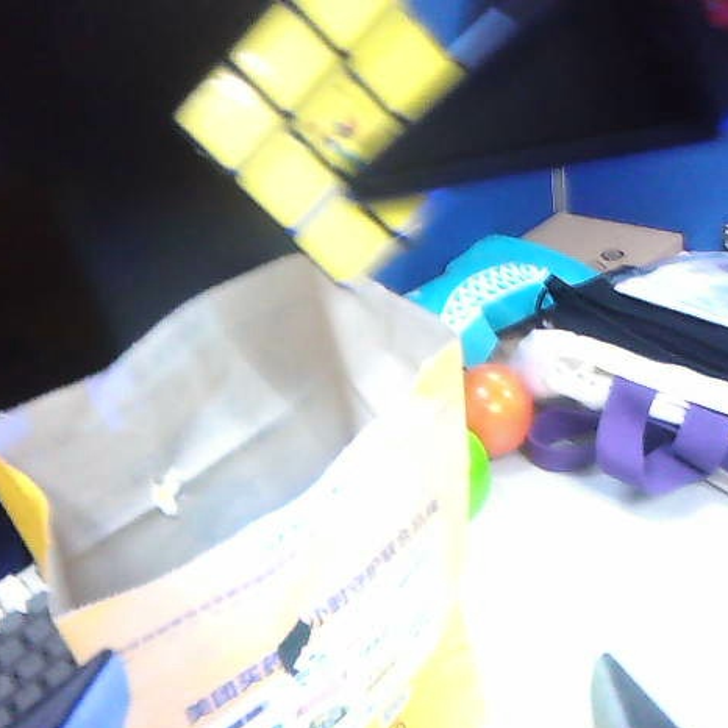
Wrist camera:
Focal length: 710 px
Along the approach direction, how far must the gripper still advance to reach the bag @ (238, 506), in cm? 17.5 cm.
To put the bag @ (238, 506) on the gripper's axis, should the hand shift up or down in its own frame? Down.
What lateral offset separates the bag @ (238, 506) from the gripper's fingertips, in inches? Left by 2.8 in.
